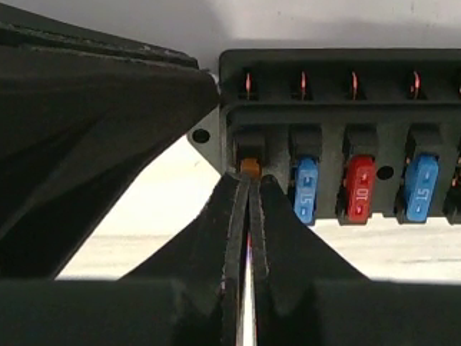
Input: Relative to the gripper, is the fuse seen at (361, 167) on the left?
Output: no
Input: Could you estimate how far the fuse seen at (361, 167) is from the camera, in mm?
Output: 148 mm
